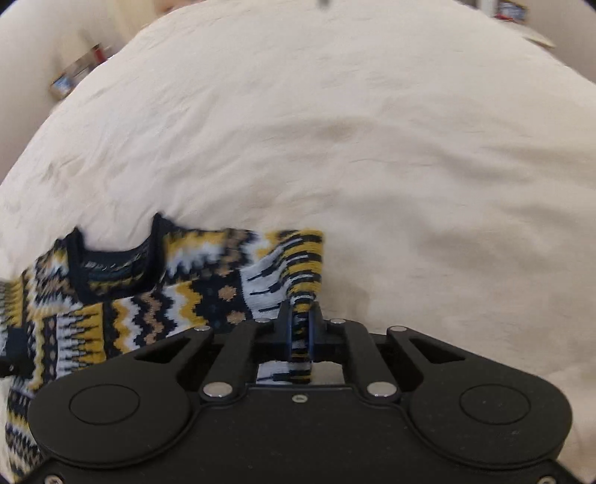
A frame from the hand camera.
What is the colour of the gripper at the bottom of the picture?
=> Black or dark grey.
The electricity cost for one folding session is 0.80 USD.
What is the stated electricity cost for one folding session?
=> The stated electricity cost for one folding session is 0.80 USD.
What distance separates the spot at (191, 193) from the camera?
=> 0.269 meters.
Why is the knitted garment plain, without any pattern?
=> The knitted garment is not plain, as it bears a bold, multicoloured pattern.
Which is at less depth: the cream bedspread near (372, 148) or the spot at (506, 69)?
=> The cream bedspread near (372, 148).
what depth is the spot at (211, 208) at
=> 0.254 meters.
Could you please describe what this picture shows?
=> The picture shows a patterned knitted garment lying on a wide, pale cloth surface, with a robotic gripper positioned at its edge.
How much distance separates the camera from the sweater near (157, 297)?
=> 0.208 meters.
